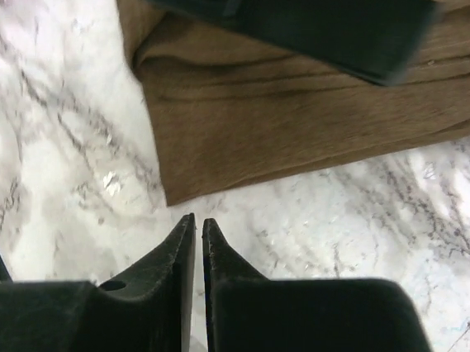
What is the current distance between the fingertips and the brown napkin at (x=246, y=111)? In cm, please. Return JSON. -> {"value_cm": 9.2}
